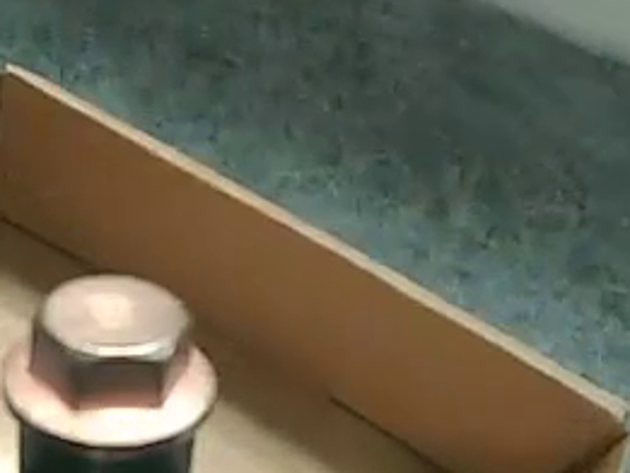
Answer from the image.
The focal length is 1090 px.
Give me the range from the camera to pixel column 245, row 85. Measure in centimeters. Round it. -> 32 centimetres.
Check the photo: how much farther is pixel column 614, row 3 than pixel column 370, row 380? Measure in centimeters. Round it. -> 11 centimetres.
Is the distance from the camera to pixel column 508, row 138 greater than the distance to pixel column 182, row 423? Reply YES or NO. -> YES.
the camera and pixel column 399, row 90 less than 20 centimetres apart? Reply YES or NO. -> NO.
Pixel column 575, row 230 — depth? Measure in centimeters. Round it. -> 33 centimetres.
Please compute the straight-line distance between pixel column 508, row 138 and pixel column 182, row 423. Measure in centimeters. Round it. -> 26 centimetres.
